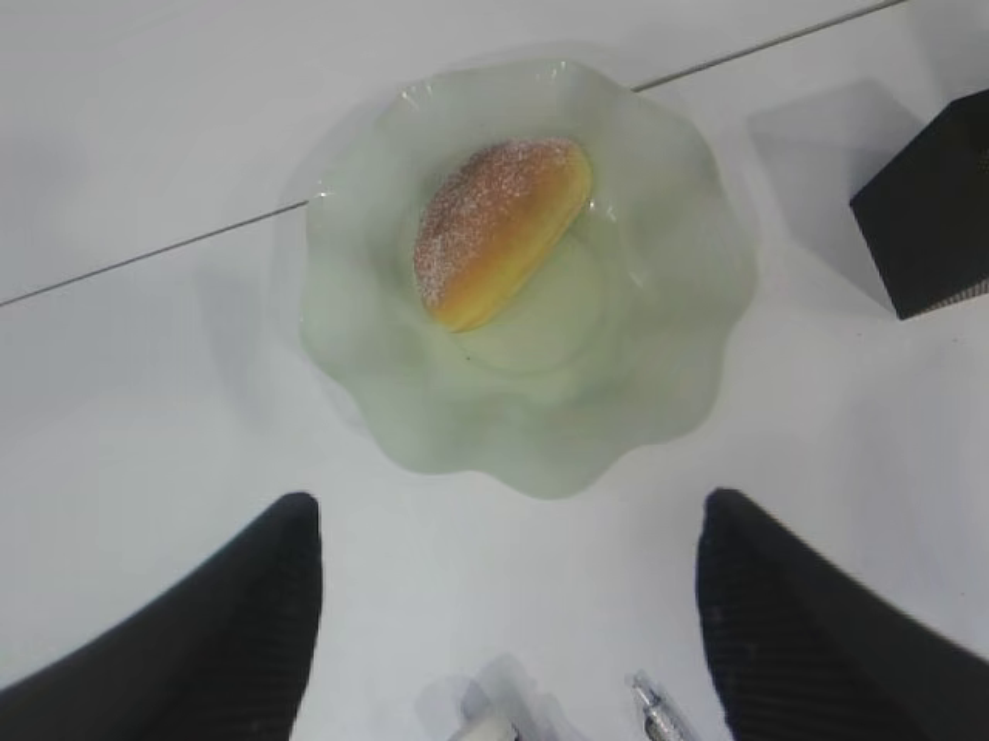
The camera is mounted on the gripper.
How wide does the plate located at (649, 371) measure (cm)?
21.4 centimeters
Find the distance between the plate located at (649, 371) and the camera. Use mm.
387 millimeters
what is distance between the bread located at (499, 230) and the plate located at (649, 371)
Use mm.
106 millimeters
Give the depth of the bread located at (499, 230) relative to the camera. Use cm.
36.0 centimeters
